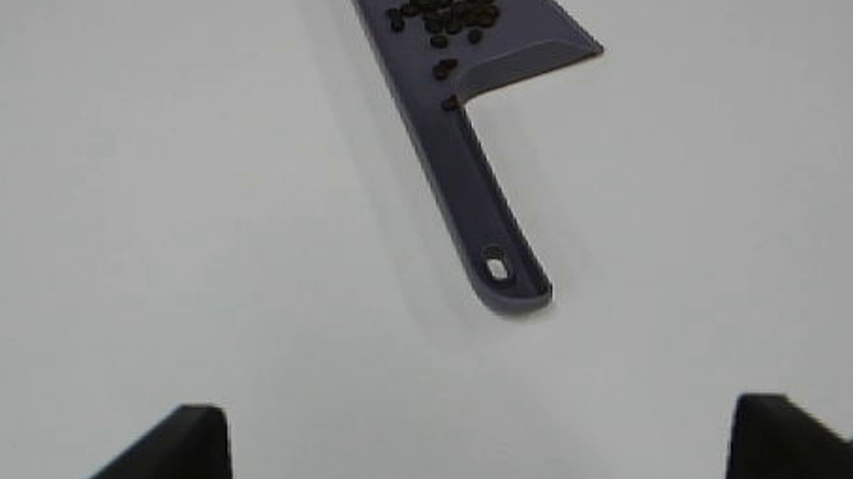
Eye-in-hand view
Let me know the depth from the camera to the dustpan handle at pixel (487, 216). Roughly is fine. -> approx. 17in
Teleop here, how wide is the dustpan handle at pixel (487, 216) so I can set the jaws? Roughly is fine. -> approx. 1in
